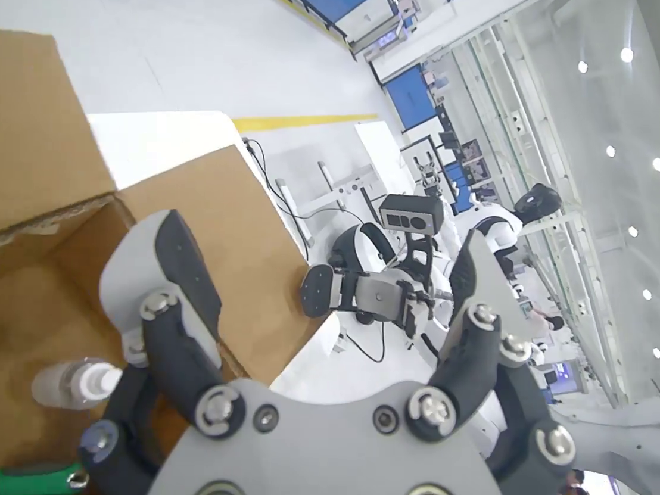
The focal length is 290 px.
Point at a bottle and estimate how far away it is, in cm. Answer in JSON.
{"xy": [75, 380], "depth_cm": 19.8}
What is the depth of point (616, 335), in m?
5.414
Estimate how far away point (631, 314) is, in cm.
533.3
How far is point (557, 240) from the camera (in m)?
5.722
